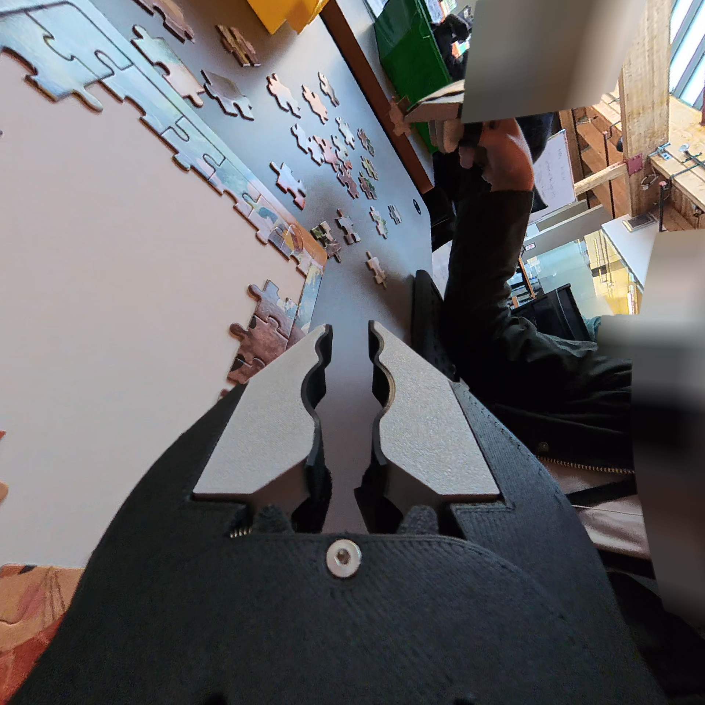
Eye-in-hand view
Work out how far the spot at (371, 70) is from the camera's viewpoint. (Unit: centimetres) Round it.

58 centimetres, roughly.

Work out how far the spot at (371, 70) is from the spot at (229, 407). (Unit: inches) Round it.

My estimate is 30 inches.

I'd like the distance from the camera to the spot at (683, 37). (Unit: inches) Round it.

170 inches from the camera.

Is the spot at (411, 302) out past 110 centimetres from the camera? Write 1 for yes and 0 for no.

0

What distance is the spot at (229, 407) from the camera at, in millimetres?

The spot at (229, 407) sits about 86 millimetres away.

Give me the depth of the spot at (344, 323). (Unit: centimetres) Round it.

28 centimetres, roughly.

